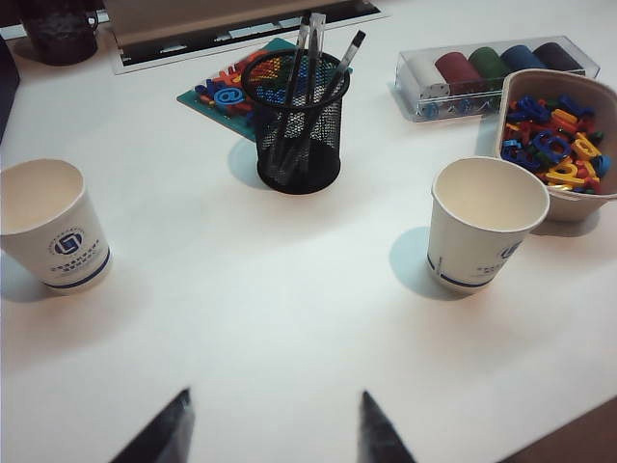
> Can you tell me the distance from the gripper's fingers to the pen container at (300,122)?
28.5 cm
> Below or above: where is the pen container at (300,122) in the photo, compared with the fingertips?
above
